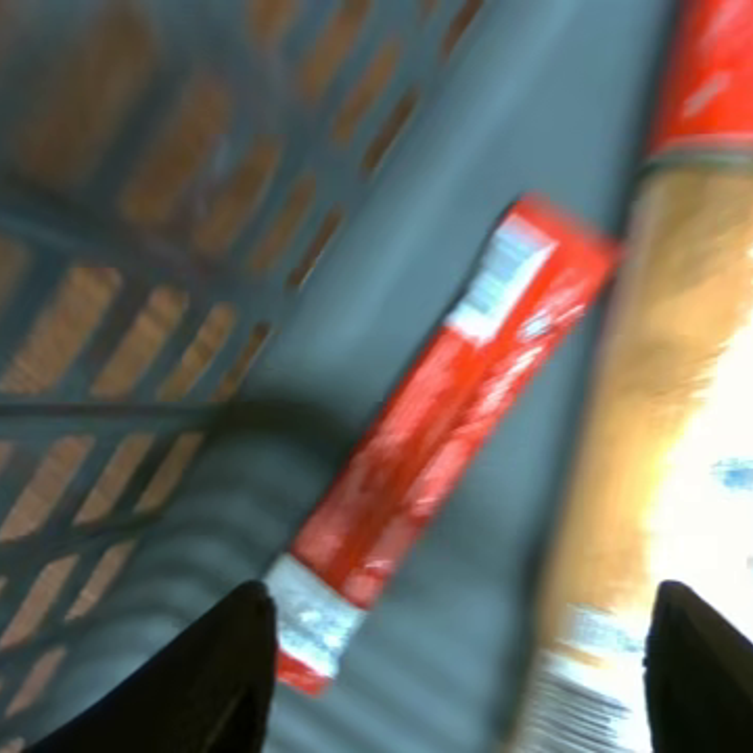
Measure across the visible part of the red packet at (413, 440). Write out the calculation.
Actual size ≈ 2.8 cm
Edges: (380, 418), (462, 472)
Size in pixels = √((462 - 380)² + (472 - 418)²) = 98 px
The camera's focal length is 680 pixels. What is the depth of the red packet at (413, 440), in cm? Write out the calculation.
Distance = focal length · actual size / size in pixels = 680 · 2.8 / 98 = 19.4 cm
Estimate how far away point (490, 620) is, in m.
0.196
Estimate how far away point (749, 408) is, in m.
0.167
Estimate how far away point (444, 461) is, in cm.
19.5
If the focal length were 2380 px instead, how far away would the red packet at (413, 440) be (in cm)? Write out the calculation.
Distance = focal length · actual size / size in pixels = 2380 · 2.8 / 98 = 68.0 cm
